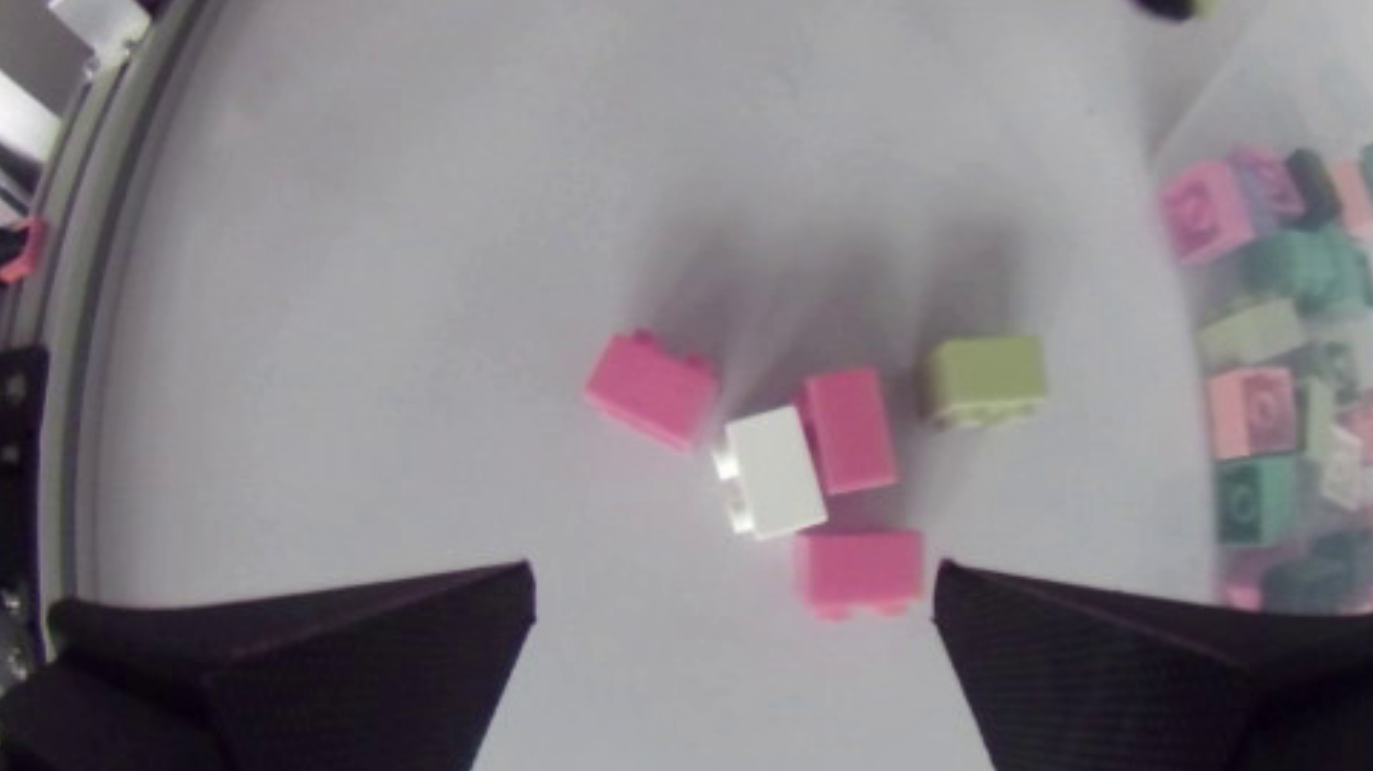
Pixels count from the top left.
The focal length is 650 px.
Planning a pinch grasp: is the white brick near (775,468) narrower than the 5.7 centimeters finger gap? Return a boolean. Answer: True
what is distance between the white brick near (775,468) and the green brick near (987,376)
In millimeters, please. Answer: 66
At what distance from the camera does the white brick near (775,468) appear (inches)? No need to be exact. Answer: 7
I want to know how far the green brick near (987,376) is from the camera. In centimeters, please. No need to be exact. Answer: 18
